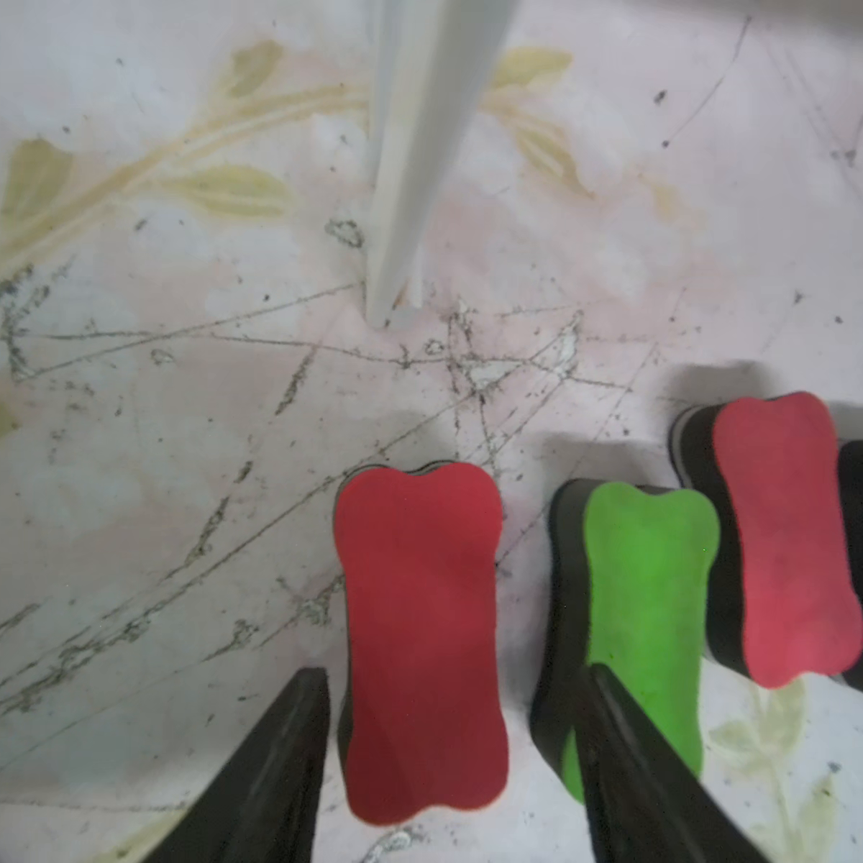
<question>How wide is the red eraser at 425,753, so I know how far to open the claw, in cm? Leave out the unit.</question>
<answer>3.2</answer>
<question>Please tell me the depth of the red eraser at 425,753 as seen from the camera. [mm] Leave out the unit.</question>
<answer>104</answer>
